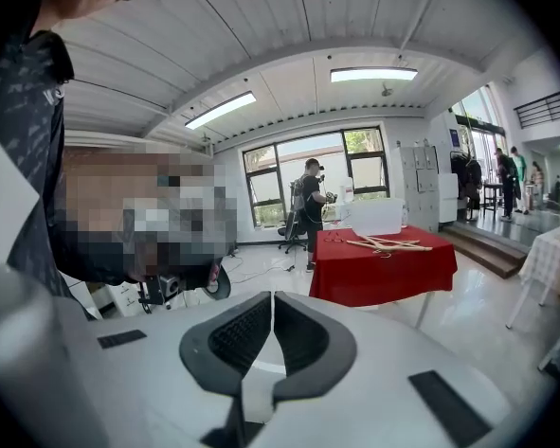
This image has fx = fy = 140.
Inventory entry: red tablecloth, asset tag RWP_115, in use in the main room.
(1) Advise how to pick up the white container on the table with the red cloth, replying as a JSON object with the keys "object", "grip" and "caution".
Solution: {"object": "white container", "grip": "hold it by its opposite sides or rim and lift it straight up", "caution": "avoid knocking the wooden sticks beside it or dragging the cloth"}
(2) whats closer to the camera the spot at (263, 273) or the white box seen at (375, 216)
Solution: the white box seen at (375, 216)
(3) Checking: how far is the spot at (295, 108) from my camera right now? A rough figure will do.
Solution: 251 centimetres
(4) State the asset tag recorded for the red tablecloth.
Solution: The red tablecloth's asset tag is RWP_115.
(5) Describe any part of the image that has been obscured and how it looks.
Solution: An area on the left side is heavily pixelated into coarse blocks, hiding the detail there.
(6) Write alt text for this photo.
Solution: Wide-angle view from above a gripper's dark jaws into a bright room with a red-covered table, a person in dark clothes near the windows, and other people at the right.
